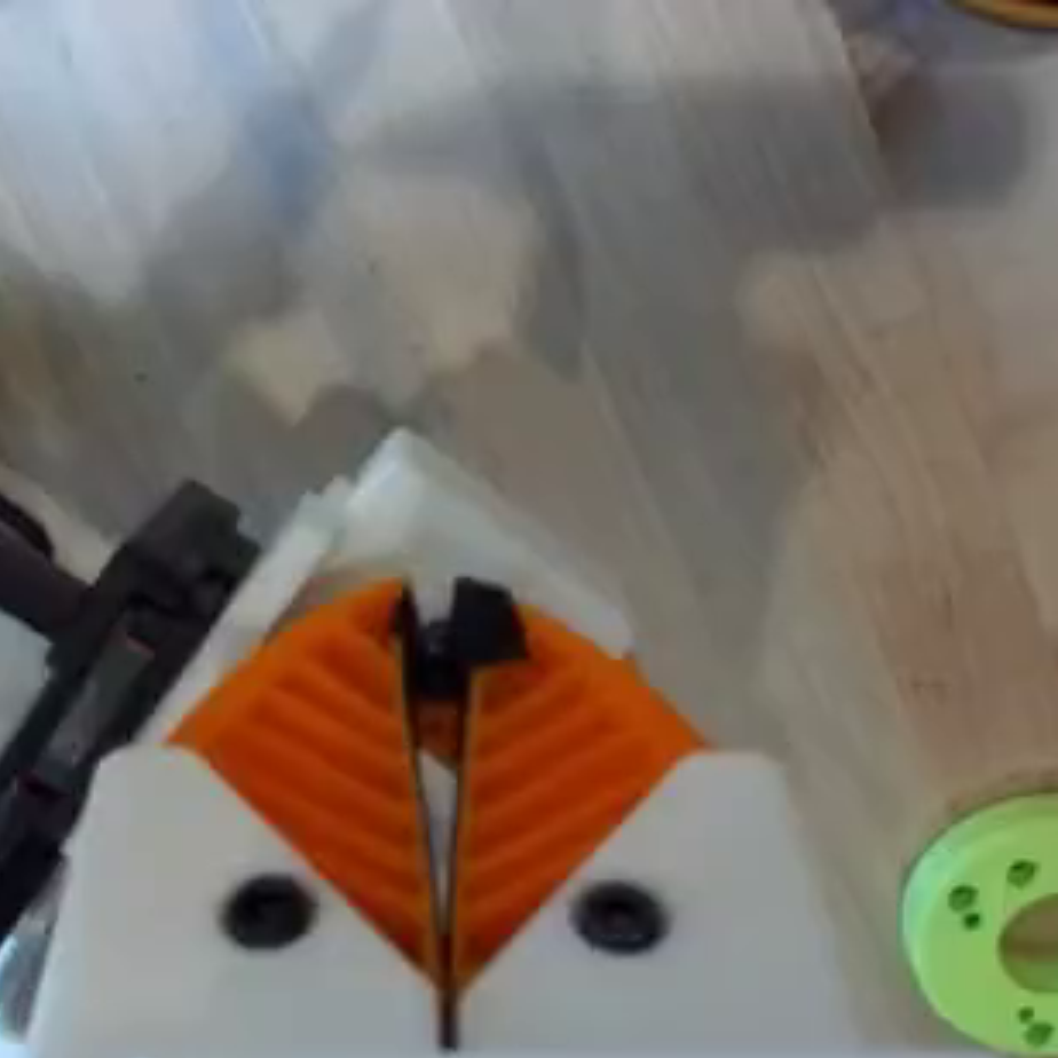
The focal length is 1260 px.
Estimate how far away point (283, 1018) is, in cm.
11.5
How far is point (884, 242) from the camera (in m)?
0.360
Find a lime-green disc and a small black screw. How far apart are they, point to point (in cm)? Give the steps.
Lime-green disc: pixel (1056, 857), depth ≈ 38.6 cm
Small black screw: pixel (620, 915), depth ≈ 13.1 cm
Gap in the image plane ≈ 18.1 cm
Depth gap = 38.6 - 13.1 = 25.5 cm
Total distance = sqrt(gap in the image plane^2 + depth gap^2) = sqrt(18.1^2 + 25.5^2) = 31.3 cm
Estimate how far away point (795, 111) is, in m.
0.352
